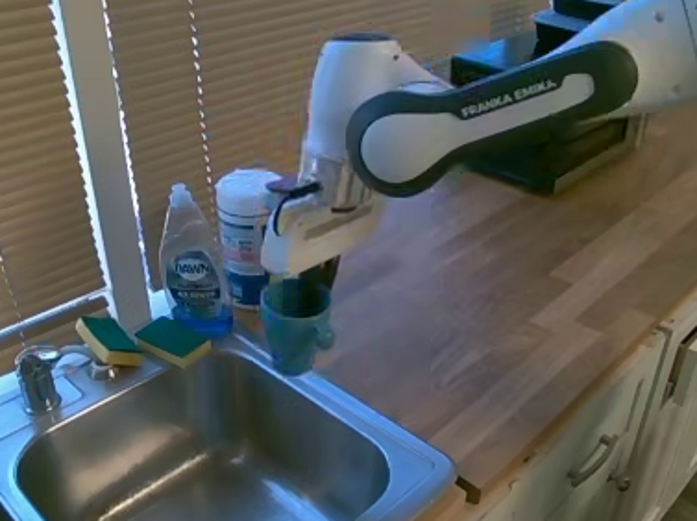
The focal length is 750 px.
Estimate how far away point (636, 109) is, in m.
0.661
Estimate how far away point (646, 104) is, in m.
0.656
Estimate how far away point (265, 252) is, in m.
0.818
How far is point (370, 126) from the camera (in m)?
0.690
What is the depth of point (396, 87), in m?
0.776
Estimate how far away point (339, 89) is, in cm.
77.3
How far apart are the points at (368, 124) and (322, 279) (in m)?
0.258
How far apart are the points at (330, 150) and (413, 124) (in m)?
0.146
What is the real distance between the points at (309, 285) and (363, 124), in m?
0.263
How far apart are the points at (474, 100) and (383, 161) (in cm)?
9.7
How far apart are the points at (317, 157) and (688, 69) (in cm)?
36.5
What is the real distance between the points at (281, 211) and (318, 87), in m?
0.138
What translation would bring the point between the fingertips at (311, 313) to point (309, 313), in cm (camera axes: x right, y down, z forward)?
-0.2, -0.1, -1.0
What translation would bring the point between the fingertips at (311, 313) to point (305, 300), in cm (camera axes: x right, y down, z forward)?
-0.7, -1.7, -1.6
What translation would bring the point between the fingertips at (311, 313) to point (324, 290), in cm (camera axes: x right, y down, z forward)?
1.6, -2.9, -2.1
